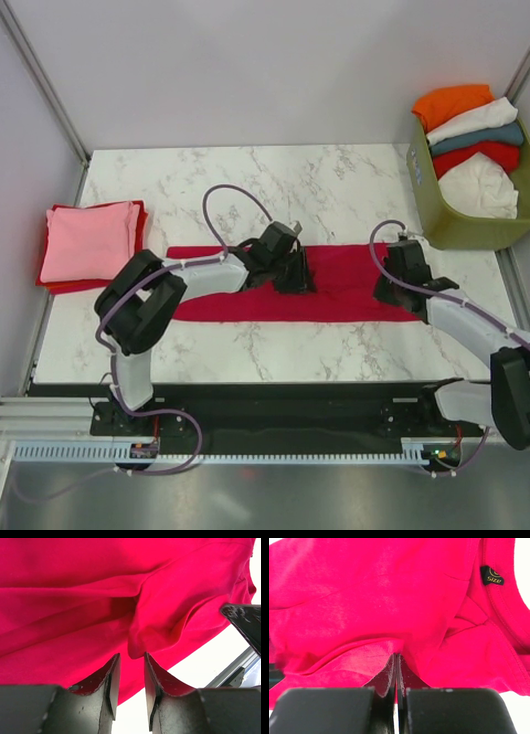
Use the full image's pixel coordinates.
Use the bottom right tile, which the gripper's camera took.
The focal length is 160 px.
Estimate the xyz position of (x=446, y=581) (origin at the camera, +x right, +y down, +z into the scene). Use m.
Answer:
(0.042, -0.048, 0.140)

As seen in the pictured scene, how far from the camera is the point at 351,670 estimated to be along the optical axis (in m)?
0.178

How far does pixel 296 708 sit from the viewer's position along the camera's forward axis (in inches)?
1.24

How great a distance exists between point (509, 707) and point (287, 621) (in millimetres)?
257

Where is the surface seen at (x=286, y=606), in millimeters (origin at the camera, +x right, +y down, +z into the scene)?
(-126, -34, 177)

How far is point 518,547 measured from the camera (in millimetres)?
130

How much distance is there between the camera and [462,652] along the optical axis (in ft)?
0.498

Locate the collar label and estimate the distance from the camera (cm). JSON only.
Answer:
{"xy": [492, 575], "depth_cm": 13.8}

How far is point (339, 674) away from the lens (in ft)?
0.651

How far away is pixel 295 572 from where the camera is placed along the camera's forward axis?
0.162 meters

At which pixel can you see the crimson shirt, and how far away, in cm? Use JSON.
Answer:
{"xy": [358, 611], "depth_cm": 16.4}

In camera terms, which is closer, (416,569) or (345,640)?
(416,569)

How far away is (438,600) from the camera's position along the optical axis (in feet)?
0.476

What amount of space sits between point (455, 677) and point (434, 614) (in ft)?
0.233

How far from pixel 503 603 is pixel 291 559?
218 millimetres

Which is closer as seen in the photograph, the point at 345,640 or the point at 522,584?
the point at 522,584

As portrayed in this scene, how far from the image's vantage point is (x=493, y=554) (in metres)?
0.135

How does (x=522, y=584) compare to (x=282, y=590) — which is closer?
(x=522, y=584)

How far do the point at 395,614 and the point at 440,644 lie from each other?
0.169ft
